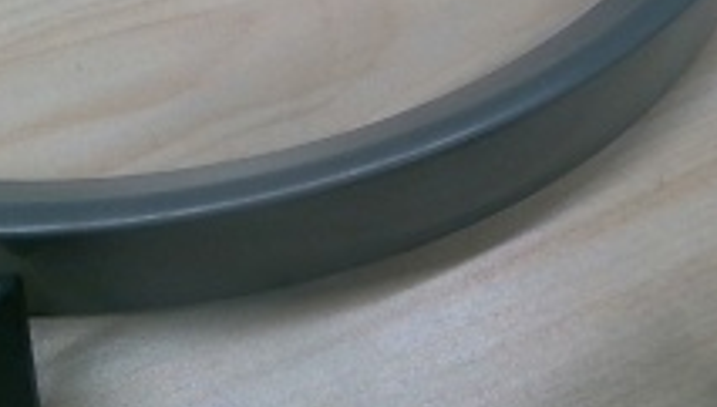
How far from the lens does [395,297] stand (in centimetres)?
10.5

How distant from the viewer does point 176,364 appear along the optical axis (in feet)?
0.322

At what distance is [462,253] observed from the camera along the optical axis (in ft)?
0.360

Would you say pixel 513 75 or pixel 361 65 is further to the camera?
pixel 361 65

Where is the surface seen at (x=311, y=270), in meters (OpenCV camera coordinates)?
(-0.007, 0.010, 0.103)

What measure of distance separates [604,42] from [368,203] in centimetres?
3.9

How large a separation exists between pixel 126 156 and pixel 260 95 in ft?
0.080

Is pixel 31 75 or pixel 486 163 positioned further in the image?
pixel 31 75

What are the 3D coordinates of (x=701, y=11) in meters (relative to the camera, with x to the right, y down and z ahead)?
(0.051, -0.028, 0.114)

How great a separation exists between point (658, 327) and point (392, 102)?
5.4 centimetres

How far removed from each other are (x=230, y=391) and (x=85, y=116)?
0.174 feet

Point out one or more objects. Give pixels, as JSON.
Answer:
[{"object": "grey ring", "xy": [277, 196]}]

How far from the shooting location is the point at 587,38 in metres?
0.104

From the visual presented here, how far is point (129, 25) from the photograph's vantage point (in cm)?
12.9

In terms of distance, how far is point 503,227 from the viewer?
0.369ft

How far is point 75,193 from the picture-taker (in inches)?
3.44

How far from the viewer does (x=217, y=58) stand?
126 mm
